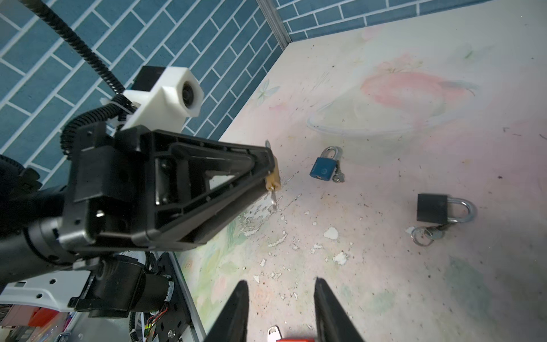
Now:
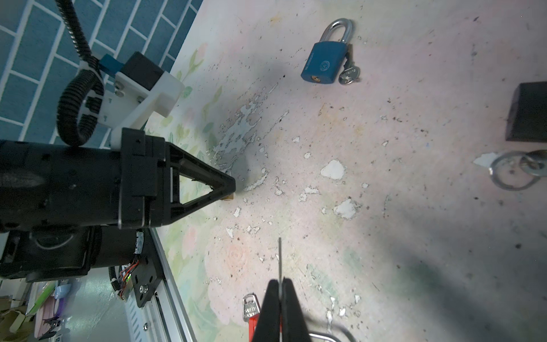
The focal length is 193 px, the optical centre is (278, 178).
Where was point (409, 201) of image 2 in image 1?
[376, 253]
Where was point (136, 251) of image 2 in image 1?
[166, 299]
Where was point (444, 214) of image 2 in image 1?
[394, 260]
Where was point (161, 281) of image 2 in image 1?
[187, 327]
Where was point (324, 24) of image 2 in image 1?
[323, 147]
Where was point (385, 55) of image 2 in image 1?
[357, 169]
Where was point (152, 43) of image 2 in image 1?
[197, 135]
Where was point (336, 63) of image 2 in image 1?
[330, 170]
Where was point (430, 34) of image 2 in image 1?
[379, 162]
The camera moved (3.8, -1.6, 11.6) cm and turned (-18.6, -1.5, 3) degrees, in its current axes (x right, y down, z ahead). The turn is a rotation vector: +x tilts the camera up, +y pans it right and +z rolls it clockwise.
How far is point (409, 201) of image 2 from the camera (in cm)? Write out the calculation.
Same point in image 1: (376, 253)
Lens distortion: small, but non-square pixels can throw off triangulation
Estimated depth ≈ 14.1 cm
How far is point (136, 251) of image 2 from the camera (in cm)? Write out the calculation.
Same point in image 1: (166, 299)
Lens distortion: small, but non-square pixels can throw off triangulation
Estimated depth ≈ 33.0 cm
